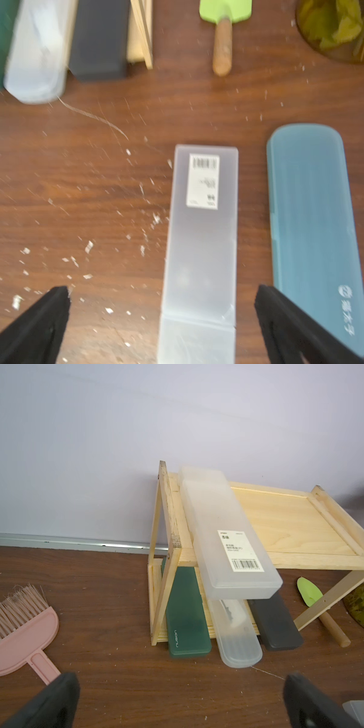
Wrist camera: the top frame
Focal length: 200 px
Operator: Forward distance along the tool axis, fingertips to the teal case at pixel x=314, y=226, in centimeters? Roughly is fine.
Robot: The axial distance from the jaws to the teal case at pixel x=314, y=226 is 11 cm.
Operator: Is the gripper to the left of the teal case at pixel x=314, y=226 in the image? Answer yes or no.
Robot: Yes.
